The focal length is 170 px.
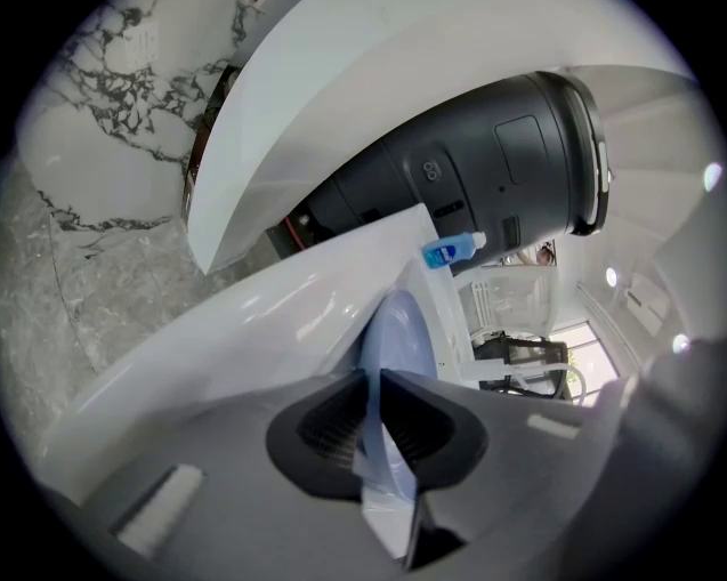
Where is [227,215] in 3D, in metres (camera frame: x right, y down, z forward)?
(-0.309, -0.170, 0.312)

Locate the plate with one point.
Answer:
(400,335)

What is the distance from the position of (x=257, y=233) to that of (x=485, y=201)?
2.317 feet

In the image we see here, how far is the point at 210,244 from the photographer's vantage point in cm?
40.2

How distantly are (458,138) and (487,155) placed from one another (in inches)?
3.29

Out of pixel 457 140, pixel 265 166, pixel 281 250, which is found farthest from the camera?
pixel 281 250

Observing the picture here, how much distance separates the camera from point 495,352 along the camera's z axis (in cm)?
80.9

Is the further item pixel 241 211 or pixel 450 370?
pixel 450 370

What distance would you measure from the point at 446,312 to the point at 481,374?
21.8 cm

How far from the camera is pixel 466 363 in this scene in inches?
16.00

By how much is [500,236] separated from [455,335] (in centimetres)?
32.8

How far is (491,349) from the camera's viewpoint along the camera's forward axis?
81.8 centimetres

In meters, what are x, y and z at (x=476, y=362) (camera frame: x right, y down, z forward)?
(0.305, 0.196, 0.395)

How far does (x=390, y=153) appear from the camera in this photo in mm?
362

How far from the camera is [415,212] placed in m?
0.283

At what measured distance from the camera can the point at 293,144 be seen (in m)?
0.217

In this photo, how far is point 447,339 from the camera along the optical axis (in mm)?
346

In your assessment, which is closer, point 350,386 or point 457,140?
point 350,386
